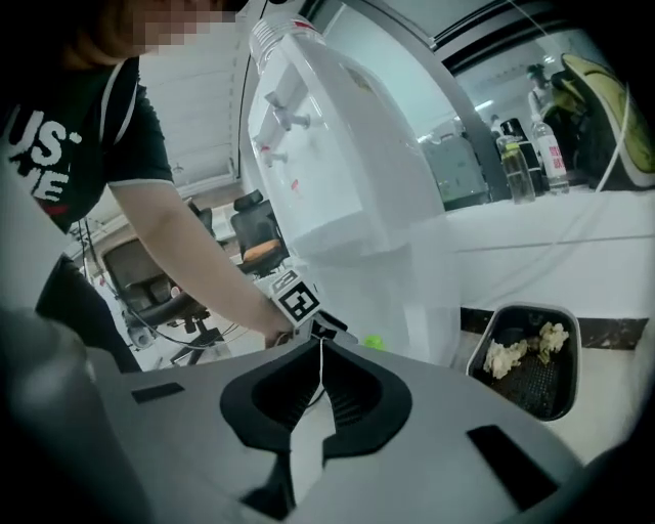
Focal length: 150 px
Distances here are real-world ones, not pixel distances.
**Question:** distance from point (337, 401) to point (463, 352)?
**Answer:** roughly 1.8 feet

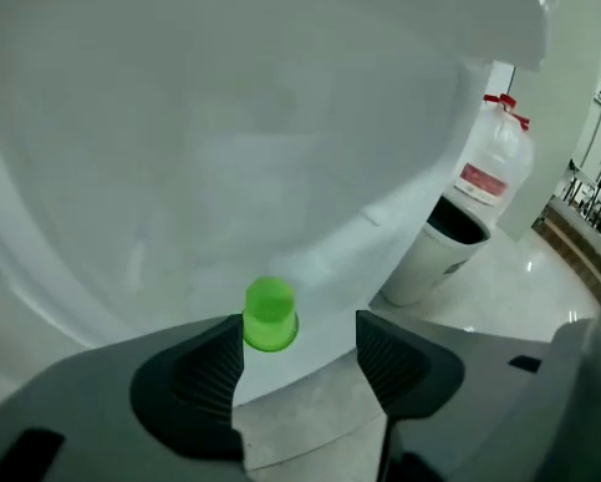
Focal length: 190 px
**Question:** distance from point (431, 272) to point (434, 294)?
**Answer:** roughly 0.5 feet

